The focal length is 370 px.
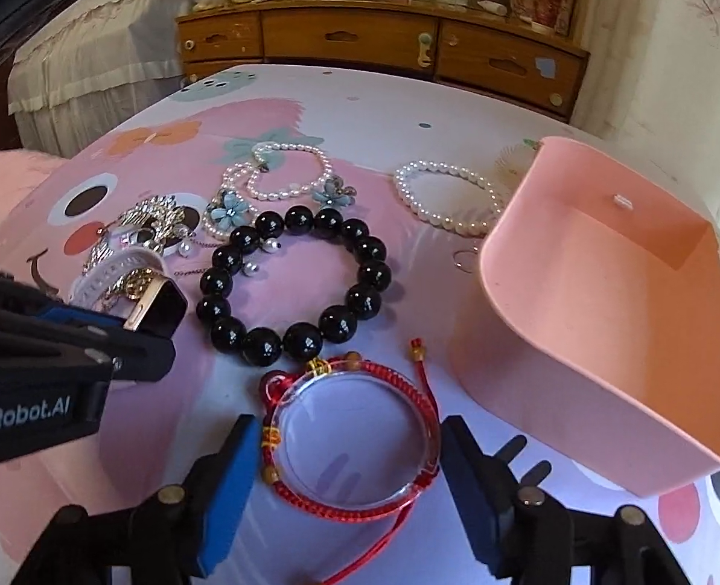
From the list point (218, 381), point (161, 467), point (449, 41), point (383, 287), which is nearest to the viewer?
point (161, 467)

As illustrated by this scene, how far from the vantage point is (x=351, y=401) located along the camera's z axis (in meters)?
0.131

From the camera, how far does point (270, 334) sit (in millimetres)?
135

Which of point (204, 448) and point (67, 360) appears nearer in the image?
point (67, 360)

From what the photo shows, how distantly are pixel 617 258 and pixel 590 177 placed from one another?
0.181 ft

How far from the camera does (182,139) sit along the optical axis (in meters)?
0.282

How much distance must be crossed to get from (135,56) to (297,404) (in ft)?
4.433

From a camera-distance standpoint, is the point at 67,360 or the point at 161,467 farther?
the point at 161,467

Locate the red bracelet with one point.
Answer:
(352, 442)

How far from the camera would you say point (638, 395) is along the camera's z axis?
13.1 centimetres

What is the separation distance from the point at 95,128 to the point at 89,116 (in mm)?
65

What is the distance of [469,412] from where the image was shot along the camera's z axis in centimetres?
12.9

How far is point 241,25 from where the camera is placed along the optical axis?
82.4 centimetres

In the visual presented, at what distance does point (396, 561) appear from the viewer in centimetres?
9.3

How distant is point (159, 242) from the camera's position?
0.173 metres

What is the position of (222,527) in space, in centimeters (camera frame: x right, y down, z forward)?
(-3.3, 5.5, 7.0)

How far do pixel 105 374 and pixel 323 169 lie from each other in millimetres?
202

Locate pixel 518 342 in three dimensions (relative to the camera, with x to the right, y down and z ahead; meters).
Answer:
(0.045, 0.014, 0.098)
